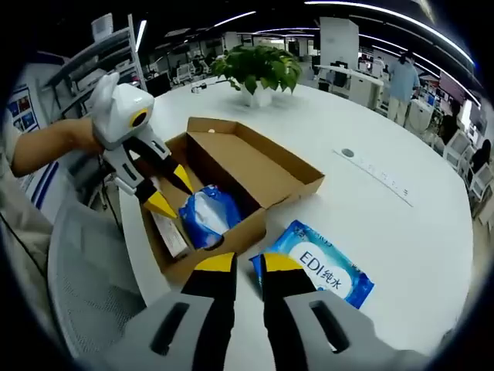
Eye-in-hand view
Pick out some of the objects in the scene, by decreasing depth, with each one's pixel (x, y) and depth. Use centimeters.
1. white office chair: [184, 74]; 424.7 cm
2. white cabinet: [361, 89]; 196.2 cm
3. green potted plant: [257, 72]; 51.8 cm
4. open cardboard box: [259, 174]; 28.7 cm
5. blue wet wipes pack: [209, 212]; 24.1 cm
6. small white box: [177, 247]; 19.7 cm
7. blue wet wipes pack: [327, 268]; 18.4 cm

